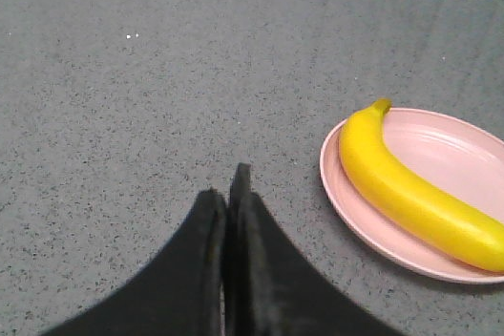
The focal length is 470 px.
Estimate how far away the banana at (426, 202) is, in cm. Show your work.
True size ≈ 16.7 cm
Endpoints: (348, 118), (490, 270)
Apparent size = √((490 − 348)² + (270 − 118)²) = 208 px
Depth = focal length × true size / apparent size = 470 × 16.7 / 208 = 37.7 cm
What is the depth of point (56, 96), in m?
0.513
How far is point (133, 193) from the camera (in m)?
0.413
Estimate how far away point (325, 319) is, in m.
0.065
